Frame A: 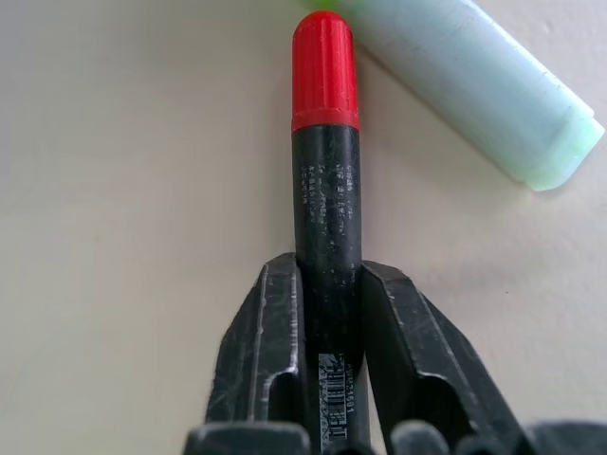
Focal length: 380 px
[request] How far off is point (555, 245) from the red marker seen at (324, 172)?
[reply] 7.0 centimetres.
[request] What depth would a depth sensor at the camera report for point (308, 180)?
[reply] 9.0 centimetres.
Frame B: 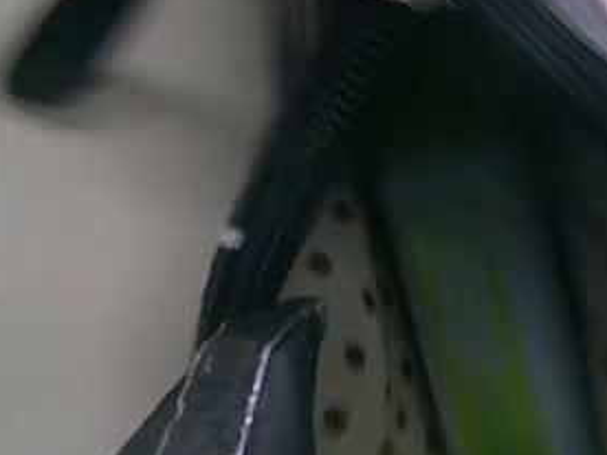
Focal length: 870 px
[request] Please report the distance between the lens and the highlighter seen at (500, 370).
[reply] 12.4 centimetres.
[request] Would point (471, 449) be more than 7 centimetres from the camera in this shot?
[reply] Yes.
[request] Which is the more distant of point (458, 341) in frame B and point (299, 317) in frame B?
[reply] Point (458, 341) in frame B.
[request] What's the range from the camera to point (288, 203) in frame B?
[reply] 9.4 centimetres.
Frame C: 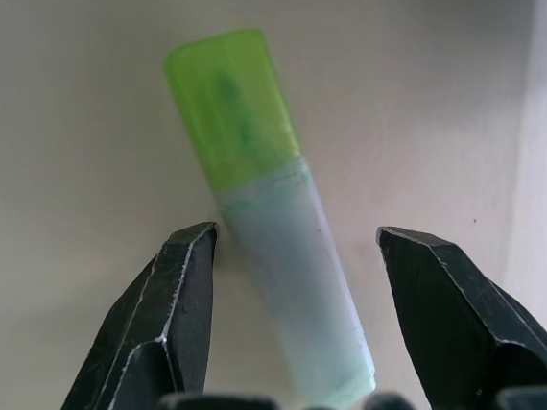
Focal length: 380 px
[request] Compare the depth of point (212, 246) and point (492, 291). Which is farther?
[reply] Point (212, 246).
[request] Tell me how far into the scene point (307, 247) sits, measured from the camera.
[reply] 9.8 centimetres.
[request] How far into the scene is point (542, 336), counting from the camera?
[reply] 6.1 centimetres.
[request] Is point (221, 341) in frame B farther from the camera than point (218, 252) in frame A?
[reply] No.
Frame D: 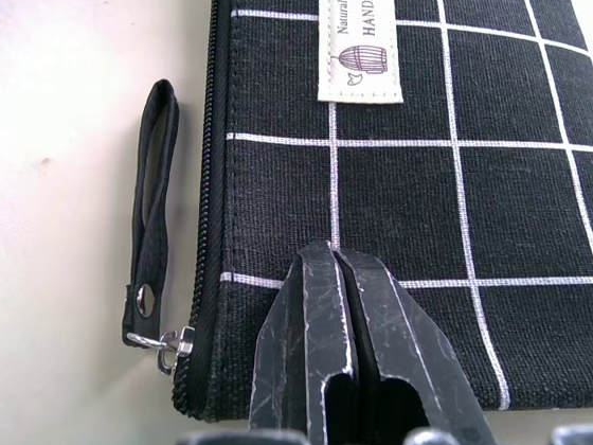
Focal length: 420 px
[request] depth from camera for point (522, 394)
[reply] 9.5 centimetres.
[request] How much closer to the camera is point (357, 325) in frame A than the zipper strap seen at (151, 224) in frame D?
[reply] 2.2 centimetres.
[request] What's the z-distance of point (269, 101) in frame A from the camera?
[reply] 10.7 centimetres.
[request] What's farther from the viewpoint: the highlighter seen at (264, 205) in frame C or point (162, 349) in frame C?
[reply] The highlighter seen at (264, 205) in frame C.
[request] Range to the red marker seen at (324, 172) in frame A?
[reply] 8.9 centimetres.
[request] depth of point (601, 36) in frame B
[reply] 8.7 centimetres.
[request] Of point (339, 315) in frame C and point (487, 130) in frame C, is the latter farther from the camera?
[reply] Yes.
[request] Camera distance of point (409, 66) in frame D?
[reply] 12.4 centimetres.
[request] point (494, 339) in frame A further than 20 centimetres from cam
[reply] No.
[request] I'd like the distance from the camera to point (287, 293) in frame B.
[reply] 10.0 centimetres.
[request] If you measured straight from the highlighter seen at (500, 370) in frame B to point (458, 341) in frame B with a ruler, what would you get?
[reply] 0.7 centimetres.
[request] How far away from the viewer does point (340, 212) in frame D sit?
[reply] 10.9 centimetres.
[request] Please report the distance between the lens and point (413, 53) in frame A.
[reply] 9.7 centimetres.
